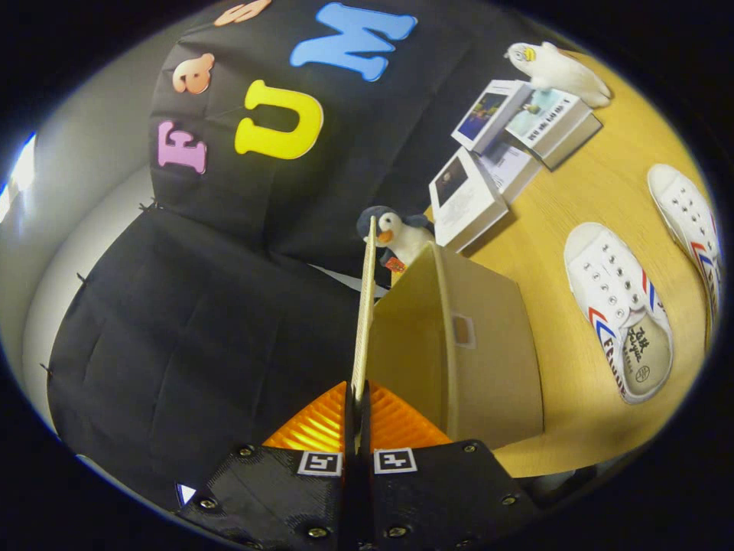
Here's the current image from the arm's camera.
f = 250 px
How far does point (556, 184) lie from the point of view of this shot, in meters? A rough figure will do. Around 0.30 meters.
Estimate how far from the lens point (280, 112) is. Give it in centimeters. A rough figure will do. Around 62 centimeters.
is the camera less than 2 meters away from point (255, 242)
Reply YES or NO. YES.
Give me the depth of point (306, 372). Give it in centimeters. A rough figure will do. Around 90 centimeters.
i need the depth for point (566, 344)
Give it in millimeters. Around 228 millimeters.
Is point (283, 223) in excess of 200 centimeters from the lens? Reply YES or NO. NO.
